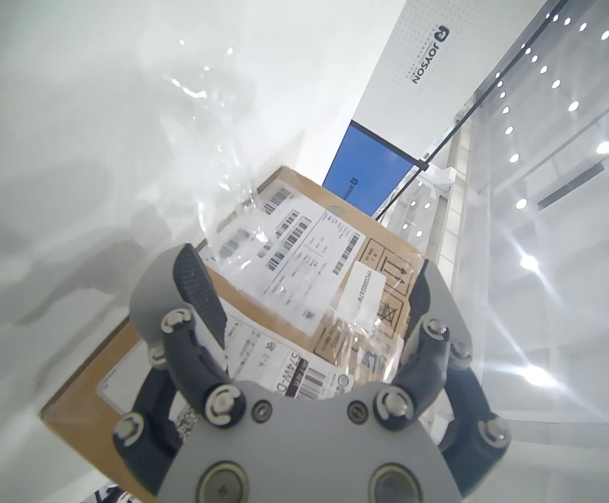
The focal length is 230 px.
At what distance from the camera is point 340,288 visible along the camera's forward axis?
0.564 feet

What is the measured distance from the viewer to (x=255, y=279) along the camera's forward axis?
6.17 inches

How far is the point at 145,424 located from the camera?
6.3cm

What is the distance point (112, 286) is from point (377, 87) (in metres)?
2.44

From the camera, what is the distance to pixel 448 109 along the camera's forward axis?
5.931ft

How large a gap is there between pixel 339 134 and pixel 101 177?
355 mm

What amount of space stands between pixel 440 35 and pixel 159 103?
229.0 cm

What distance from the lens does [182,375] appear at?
0.212 feet

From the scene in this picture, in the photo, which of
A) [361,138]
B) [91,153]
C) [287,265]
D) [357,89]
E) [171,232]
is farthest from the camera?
[361,138]

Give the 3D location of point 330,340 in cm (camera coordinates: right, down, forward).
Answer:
(1.3, 6.0, 15.2)

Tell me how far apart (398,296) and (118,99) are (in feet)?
0.63

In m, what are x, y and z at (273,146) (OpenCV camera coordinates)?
(-0.029, -0.080, 0.173)

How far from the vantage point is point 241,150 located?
13.6cm

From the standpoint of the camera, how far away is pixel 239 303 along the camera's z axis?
147 millimetres

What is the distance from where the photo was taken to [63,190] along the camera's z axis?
6.1cm

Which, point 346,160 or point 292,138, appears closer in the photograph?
point 292,138

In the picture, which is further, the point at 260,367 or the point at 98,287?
the point at 260,367

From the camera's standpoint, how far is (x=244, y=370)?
130mm

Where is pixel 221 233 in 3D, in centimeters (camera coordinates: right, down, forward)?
(-6.5, -1.3, 16.4)

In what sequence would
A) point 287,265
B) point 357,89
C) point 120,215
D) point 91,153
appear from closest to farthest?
1. point 91,153
2. point 120,215
3. point 287,265
4. point 357,89

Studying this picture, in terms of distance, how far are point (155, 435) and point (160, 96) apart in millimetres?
107

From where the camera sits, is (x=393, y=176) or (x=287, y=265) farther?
(x=393, y=176)

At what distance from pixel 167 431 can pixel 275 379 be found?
0.234 feet
